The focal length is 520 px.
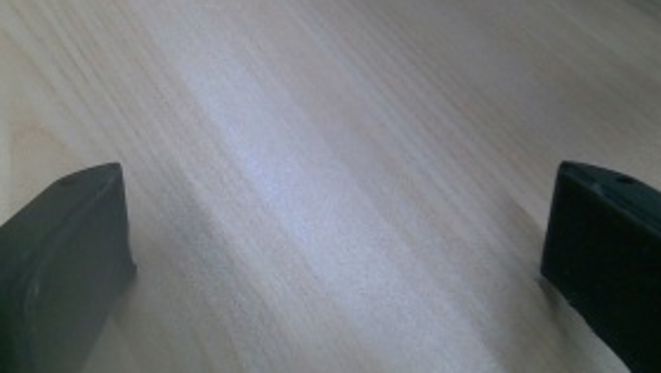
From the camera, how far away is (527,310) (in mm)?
101

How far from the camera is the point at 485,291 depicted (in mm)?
102

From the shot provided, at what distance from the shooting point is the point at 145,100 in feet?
0.39

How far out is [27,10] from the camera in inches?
5.02

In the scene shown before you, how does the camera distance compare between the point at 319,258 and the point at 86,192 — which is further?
the point at 319,258

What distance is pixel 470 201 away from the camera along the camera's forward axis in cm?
11.0

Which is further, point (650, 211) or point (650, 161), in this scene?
point (650, 161)

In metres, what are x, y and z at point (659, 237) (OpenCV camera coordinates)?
(0.042, 0.006, 0.068)

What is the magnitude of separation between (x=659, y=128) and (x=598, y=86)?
0.052ft

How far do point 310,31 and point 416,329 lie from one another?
0.07 metres

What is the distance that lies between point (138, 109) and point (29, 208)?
51 millimetres

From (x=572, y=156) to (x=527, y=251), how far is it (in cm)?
2.6

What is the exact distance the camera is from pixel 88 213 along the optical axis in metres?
0.07

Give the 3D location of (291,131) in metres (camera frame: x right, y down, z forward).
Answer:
(-0.009, -0.013, 0.116)

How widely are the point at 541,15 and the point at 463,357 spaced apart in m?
0.09

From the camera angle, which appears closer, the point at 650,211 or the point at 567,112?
the point at 650,211

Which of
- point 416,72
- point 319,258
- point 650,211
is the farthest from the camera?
point 416,72

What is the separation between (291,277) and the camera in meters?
0.10

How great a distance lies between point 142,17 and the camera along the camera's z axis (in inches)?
5.05

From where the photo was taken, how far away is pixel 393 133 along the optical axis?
0.12 metres

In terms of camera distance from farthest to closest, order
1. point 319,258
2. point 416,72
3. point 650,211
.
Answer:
point 416,72 → point 319,258 → point 650,211

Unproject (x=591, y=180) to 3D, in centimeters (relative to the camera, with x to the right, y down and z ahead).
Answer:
(4.0, -0.1, 8.1)

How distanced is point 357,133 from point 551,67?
0.05 m
